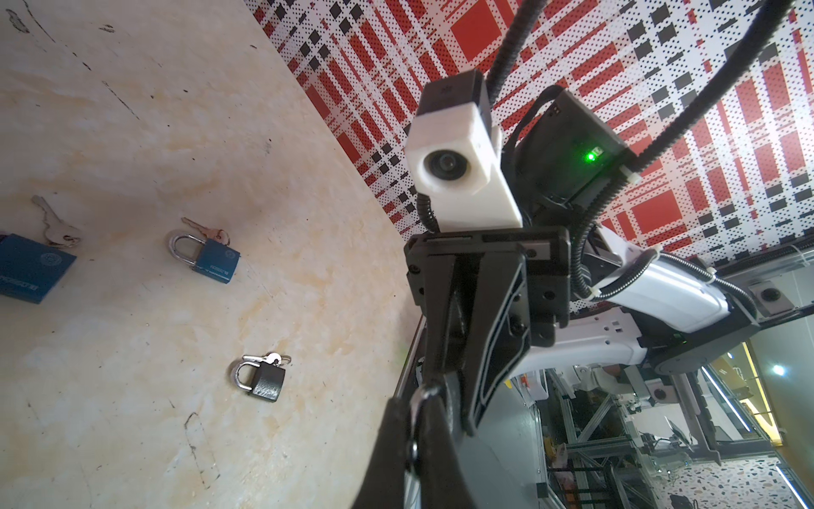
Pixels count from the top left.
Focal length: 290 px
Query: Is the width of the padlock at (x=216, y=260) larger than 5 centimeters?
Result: Nope
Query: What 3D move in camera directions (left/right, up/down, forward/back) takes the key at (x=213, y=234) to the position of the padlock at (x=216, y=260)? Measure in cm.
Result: Right by 1.7 centimeters, then down by 2.7 centimeters, then back by 2.0 centimeters
